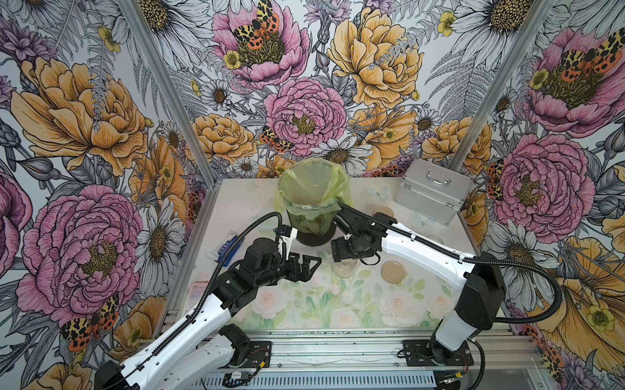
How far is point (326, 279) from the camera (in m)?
0.913
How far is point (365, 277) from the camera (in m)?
0.919
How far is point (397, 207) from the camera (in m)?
1.149
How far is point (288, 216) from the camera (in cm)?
93.8
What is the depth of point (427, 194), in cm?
101.4
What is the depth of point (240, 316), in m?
0.827
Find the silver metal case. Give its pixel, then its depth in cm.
(437, 192), 98.4 cm
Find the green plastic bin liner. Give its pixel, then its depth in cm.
(313, 188), 94.1 cm
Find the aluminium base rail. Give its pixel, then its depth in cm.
(360, 359), 74.7 cm
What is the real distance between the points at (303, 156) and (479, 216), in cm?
80.7
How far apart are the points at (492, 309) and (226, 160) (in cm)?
113.0
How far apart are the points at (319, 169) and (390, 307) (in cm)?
54.9
